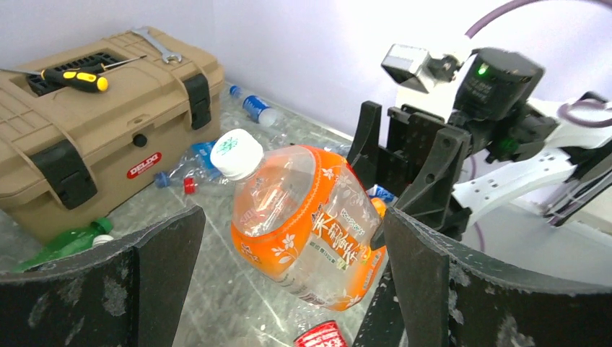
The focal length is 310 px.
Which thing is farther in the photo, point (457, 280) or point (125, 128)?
point (125, 128)

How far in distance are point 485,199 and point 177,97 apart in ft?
1.841

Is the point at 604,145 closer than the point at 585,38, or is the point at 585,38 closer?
the point at 604,145

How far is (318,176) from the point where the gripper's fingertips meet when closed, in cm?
7.4

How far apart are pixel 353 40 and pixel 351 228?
597mm

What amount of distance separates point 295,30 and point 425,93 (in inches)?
23.14

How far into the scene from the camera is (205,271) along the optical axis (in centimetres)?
53.8

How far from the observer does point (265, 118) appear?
0.794m

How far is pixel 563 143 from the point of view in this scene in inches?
17.04

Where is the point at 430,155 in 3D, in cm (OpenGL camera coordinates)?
(11.0, 1.7, -27.3)

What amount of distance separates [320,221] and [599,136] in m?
0.474

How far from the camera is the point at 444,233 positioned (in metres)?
0.520

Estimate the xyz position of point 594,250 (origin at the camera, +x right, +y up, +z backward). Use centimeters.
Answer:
(63.3, -16.4, -67.5)

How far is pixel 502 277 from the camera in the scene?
0.069 meters

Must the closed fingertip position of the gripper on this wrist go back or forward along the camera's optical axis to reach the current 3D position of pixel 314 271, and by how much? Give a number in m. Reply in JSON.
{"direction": "forward", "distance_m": 0.088}

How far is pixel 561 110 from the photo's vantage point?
40.5 cm

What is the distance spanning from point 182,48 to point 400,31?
458 mm

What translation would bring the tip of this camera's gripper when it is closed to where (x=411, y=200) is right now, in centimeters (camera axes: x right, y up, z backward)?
(10.0, -0.5, -12.6)

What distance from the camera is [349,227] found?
0.842ft

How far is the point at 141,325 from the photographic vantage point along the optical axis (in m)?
0.093

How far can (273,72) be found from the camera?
899mm

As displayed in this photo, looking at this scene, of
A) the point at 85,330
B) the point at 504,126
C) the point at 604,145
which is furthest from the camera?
the point at 604,145

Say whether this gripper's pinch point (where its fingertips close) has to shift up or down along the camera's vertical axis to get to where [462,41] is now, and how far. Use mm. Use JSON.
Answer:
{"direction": "up", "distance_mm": 128}

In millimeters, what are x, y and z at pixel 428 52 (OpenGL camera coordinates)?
(104, 104, -261)

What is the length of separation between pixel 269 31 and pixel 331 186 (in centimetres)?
72.0

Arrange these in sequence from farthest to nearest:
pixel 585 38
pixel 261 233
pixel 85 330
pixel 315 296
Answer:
1. pixel 585 38
2. pixel 315 296
3. pixel 261 233
4. pixel 85 330
